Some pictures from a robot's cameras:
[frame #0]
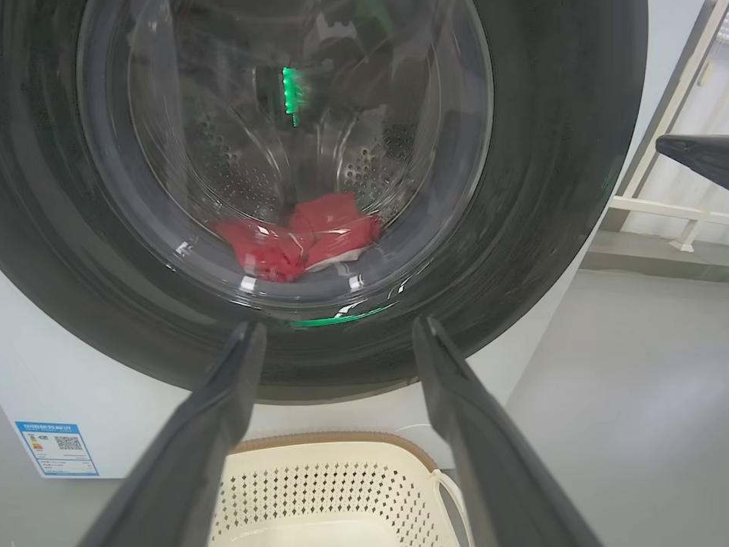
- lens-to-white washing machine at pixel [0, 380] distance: 13.9 inches
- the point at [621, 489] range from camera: 24.0 inches
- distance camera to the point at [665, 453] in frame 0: 27.4 inches
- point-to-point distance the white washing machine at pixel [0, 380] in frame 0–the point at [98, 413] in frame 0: 3.9 inches
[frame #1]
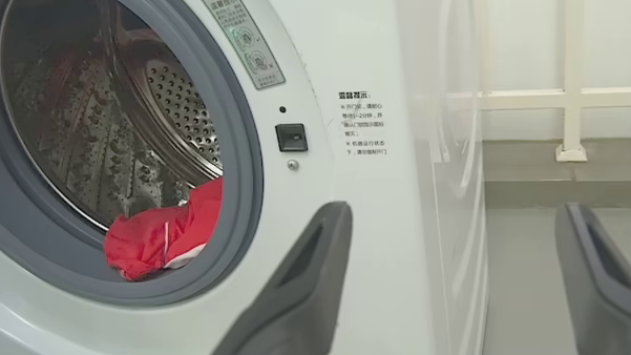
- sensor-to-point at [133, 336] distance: 22.3 inches
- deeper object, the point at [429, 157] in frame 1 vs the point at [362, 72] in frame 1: the point at [429, 157] in frame 1
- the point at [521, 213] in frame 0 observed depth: 12.2 inches
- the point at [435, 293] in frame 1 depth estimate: 16.2 inches
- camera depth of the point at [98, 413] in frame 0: 15.5 inches
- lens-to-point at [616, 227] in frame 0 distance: 65.8 inches
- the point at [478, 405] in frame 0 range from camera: 2.8 inches
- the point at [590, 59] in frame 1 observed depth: 47.0 inches
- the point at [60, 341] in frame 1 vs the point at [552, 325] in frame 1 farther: the point at [552, 325] in frame 1
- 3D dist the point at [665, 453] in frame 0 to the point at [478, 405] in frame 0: 35.3 inches
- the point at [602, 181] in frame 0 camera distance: 11.4 inches
